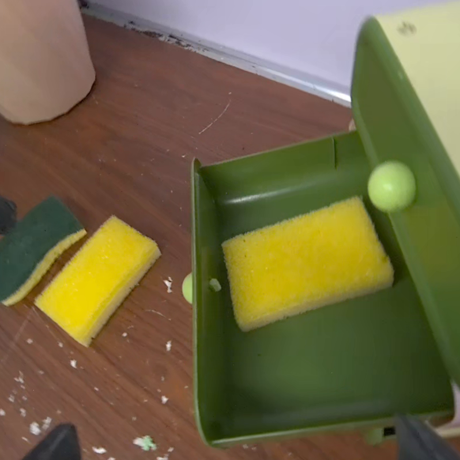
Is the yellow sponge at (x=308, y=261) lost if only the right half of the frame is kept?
no
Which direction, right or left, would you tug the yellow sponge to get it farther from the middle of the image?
right
